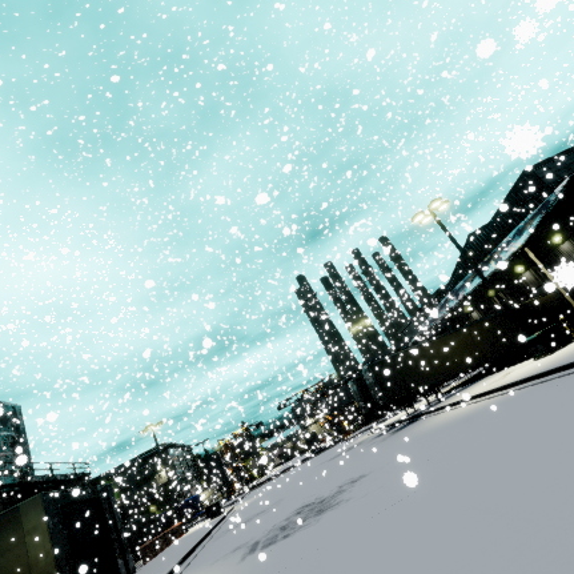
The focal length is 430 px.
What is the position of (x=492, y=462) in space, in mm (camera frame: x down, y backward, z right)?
(3330, -8915, 3913)

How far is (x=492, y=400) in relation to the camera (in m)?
19.0

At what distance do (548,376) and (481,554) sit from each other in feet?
43.3

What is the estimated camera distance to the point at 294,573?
8517mm

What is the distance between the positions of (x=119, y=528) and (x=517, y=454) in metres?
24.5

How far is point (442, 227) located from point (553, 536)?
2292 centimetres

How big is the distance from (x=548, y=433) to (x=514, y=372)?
1539 cm

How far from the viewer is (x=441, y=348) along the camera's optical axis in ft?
103

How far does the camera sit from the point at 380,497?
11300 mm

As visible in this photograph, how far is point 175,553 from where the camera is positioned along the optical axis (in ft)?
78.7

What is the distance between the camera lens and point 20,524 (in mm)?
18359

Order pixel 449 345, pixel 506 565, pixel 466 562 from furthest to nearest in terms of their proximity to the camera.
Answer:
pixel 449 345
pixel 466 562
pixel 506 565

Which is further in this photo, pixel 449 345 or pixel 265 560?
pixel 449 345

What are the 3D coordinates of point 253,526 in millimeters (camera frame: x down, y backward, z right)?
(10346, -19619, -1577)

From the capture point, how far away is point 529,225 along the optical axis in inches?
1110

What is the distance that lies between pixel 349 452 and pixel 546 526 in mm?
31700

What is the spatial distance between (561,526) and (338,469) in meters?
21.6

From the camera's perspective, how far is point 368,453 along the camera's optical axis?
2521 centimetres

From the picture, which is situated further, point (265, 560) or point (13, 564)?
point (13, 564)

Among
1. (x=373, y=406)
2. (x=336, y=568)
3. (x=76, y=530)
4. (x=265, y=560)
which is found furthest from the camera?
(x=373, y=406)

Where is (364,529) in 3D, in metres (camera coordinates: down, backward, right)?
(4.72, -9.03, 1.47)

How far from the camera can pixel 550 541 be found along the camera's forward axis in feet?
15.3

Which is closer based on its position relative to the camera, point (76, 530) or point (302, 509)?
point (302, 509)
